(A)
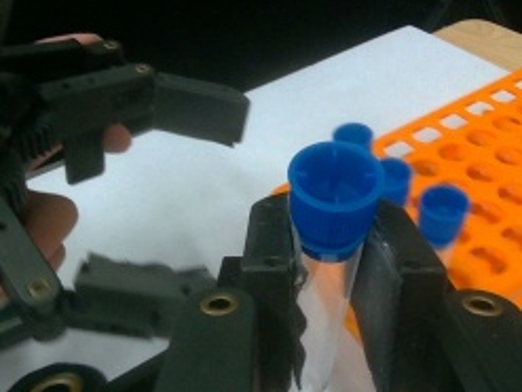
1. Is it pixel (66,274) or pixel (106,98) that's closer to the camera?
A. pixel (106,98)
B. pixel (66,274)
A.
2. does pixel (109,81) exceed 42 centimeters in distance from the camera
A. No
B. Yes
A.
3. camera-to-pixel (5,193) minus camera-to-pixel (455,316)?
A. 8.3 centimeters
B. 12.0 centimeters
A.
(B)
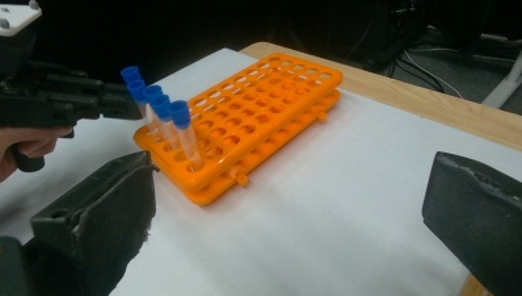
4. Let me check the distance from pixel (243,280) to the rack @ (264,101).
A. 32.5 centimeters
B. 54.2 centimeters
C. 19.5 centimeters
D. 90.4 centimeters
C.
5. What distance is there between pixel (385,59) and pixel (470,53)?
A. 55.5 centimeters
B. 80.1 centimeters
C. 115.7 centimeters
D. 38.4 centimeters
D.
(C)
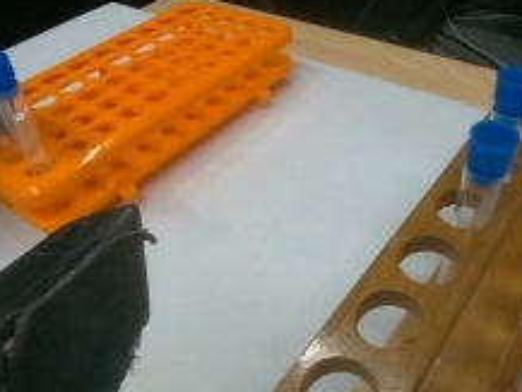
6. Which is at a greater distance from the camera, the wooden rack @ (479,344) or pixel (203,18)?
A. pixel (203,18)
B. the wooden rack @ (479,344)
A.
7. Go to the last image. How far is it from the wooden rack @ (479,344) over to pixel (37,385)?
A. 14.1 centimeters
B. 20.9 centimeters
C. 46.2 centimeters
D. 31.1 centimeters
B.
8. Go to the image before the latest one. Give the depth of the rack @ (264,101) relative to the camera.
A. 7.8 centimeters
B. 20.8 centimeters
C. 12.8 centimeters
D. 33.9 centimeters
D.
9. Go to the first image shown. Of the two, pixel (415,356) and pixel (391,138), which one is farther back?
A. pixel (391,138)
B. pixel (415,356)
A.
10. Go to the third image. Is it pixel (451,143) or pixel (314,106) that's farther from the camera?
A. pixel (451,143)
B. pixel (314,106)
B.
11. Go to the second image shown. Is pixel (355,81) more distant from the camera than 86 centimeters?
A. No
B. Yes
A.
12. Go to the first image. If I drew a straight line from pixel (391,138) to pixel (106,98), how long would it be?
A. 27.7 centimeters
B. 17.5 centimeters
B.
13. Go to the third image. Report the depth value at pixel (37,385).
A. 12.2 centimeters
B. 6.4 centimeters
B.
